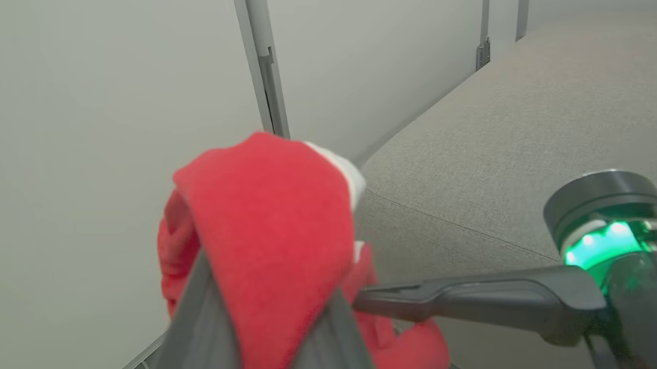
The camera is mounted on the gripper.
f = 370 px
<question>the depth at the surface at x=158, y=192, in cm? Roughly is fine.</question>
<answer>approx. 61 centimeters</answer>
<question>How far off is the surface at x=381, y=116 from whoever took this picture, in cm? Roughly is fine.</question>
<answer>approx. 113 centimeters</answer>
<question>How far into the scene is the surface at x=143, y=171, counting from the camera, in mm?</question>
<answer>approx. 573 millimeters</answer>
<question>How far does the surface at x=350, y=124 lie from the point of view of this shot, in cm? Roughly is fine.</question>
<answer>approx. 101 centimeters</answer>
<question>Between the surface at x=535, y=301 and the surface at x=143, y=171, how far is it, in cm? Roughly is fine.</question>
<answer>approx. 58 centimeters</answer>
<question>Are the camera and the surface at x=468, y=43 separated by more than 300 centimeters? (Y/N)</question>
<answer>N</answer>
